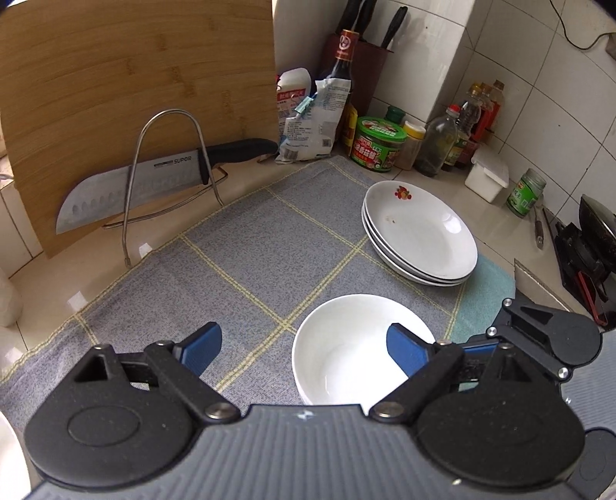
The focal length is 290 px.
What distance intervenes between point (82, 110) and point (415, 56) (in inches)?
23.51

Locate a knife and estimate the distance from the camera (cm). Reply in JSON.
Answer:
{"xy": [153, 181], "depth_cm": 26.2}

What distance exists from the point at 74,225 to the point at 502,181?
2.519ft

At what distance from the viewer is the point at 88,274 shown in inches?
9.90

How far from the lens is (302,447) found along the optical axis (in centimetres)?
4.8

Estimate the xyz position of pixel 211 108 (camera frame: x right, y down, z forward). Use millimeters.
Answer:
(-110, -177, 294)

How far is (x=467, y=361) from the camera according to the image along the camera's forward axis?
3.42 inches

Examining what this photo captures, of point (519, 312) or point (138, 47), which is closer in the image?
point (519, 312)

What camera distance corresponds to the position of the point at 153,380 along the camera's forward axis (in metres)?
0.085

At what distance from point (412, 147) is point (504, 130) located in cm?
54.6

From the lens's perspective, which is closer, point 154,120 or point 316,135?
point 154,120

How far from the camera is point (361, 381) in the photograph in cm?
22.6

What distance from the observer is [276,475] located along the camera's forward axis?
0.040m

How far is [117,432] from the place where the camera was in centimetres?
4.4

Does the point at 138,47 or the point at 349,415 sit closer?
the point at 349,415

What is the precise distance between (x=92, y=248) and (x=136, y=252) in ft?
0.208

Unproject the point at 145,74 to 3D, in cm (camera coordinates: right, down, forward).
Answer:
(-15.8, -18.3, 20.9)

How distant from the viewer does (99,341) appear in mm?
212

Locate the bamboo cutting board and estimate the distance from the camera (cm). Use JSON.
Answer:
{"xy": [134, 96], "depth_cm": 21.1}
